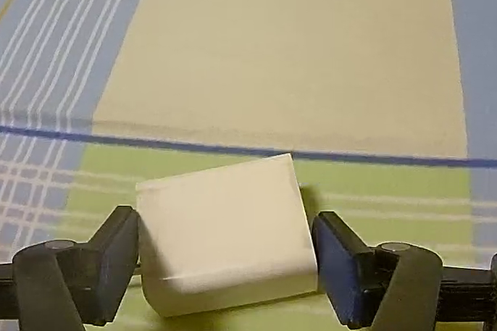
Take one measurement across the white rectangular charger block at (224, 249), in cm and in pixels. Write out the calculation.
Actual size ≈ 3.8 cm
Edges: (209, 170), (235, 306)
Apparent size = sqrt((235 - 209)^2 + (306 - 170)^2) = 138 px
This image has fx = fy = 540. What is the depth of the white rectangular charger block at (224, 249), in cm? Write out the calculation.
Depth = focal length * actual size / apparent size = 540 * 3.8 / 138 = 14.9 cm
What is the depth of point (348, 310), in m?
0.103
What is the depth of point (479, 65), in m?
0.211
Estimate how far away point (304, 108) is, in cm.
21.0
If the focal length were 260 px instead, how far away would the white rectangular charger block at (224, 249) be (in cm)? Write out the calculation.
Depth = focal length * actual size / apparent size = 260 * 3.8 / 138 = 7.2 cm
